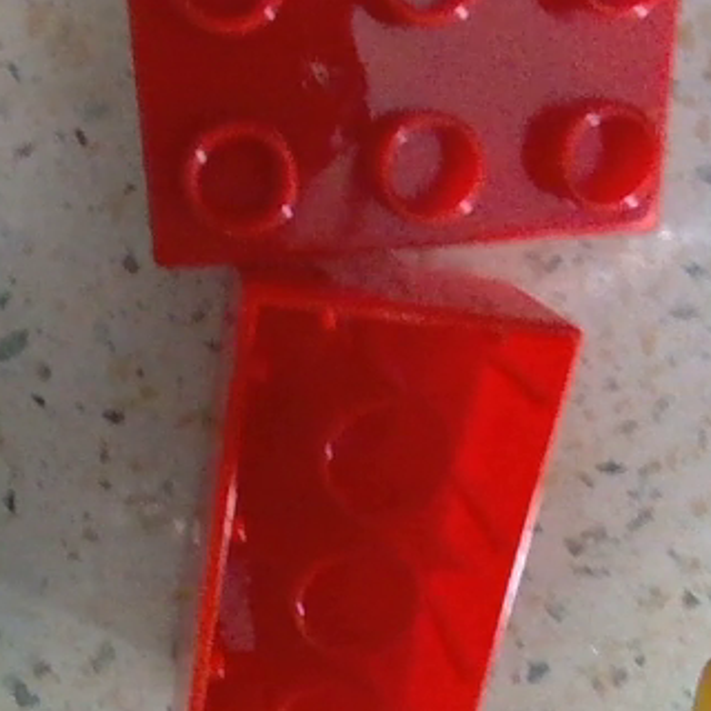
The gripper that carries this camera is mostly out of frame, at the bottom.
<question>I'm trying to aim at the studs-up red brick at pixel column 409, row 61 — tell me the sideways and up/down shift. I need it in cm. No need to be exact. Write numbers in words.</question>
<answer>Right: one centimetre / up: six centimetres</answer>
<question>My fingers need to get to the skewed red brick at pixel column 365, row 594. Left or right, up or down, forward or back, by how much each, in cm? No need to be exact. Write numbers in words.</question>
<answer>Right: zero centimetres / up: one centimetre / forward: zero centimetres</answer>
